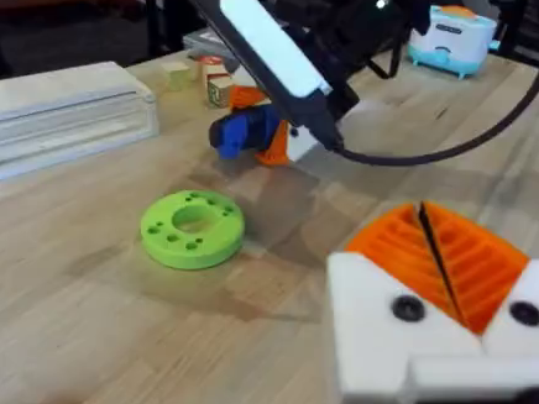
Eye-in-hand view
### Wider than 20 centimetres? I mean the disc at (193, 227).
nope

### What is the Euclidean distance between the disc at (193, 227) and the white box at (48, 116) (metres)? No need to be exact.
0.21 metres

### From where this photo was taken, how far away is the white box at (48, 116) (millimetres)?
469 millimetres

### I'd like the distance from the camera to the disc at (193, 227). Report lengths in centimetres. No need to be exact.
41 centimetres

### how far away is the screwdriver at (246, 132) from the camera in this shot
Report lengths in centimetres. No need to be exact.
47 centimetres

